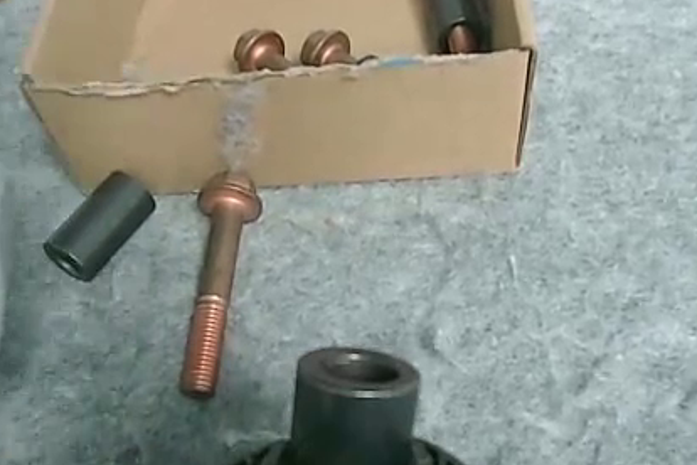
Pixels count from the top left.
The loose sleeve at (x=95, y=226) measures 2 cm across.
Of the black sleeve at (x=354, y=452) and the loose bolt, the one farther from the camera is the loose bolt.
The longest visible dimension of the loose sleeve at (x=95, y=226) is 4 cm.
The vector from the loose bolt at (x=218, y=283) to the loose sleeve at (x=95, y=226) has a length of 5 cm.
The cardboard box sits 23 cm from the camera.
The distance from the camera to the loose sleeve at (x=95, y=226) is 24 cm.
